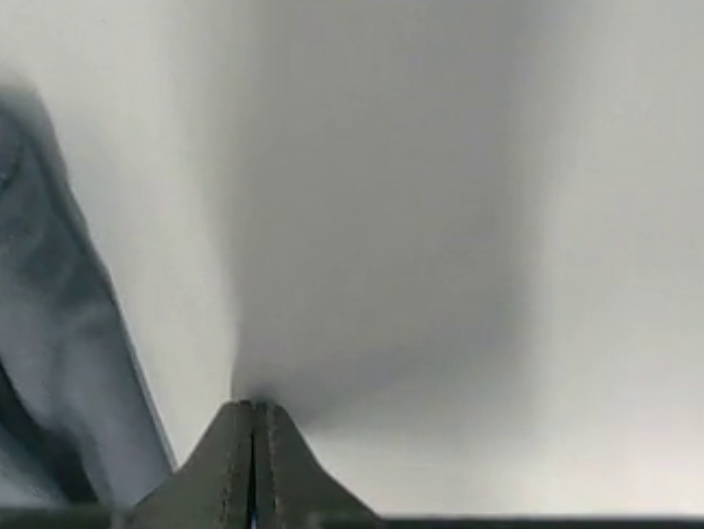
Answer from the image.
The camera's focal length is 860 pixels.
### Range to the point at (108,311) (inches)? Format: JSON
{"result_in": 5.9}

### Range to the point at (591,263) (inches)? Format: JSON
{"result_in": 4.9}

### Range to the point at (654,151) (inches)? Format: JSON
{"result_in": 4.4}

### Range to the point at (536,151) (inches)? Format: JSON
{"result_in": 4.5}

